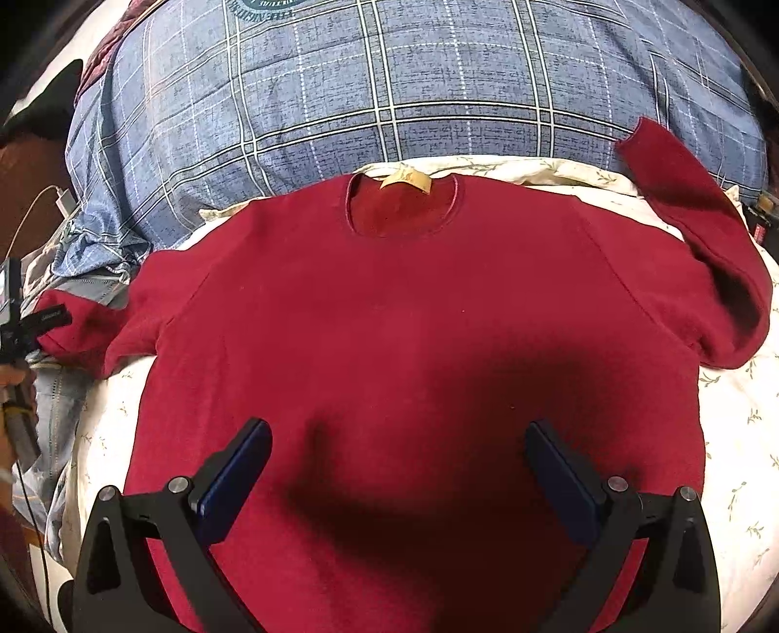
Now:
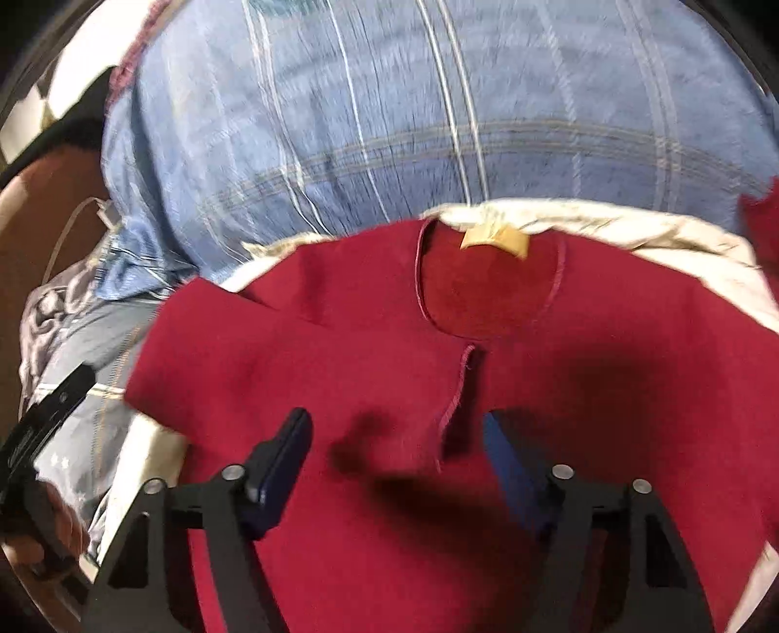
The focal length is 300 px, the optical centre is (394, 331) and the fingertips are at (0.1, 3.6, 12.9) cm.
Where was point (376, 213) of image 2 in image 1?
[314, 175]
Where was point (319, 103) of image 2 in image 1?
[276, 91]
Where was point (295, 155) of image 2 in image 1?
[253, 132]
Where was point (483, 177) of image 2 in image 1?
[397, 142]
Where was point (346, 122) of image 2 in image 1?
[296, 106]
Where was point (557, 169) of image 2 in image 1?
[454, 132]
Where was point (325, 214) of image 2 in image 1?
[273, 179]
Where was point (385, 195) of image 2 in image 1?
[323, 160]
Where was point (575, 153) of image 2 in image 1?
[468, 120]
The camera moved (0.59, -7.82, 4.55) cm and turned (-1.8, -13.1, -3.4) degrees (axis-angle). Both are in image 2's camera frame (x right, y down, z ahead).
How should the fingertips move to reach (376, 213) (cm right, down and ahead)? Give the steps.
Match in image 1: (314, 175)
Lens distortion: too large to triangulate
Depth by eye ~ 23.9 cm
Right of the camera ~ -1.5 cm
Down from the camera ~ -10.0 cm
Offset = (right, down, depth) - fingertips = (-1.5, -10.0, 23.9) - (0.1, 3.6, 12.9) = (-1.6, -13.6, 11.0) cm
Between the fingers? no
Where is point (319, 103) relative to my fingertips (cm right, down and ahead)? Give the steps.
Match in image 1: (276, 91)
Lens distortion: too large to triangulate
Depth by eye ~ 19.5 cm
Right of the camera ~ -6.4 cm
Down from the camera ~ -19.4 cm
Offset = (right, down, depth) - fingertips = (-6.4, -19.4, 19.5) - (0.1, 3.6, 12.9) = (-6.5, -23.0, 6.6) cm
Between the fingers? no
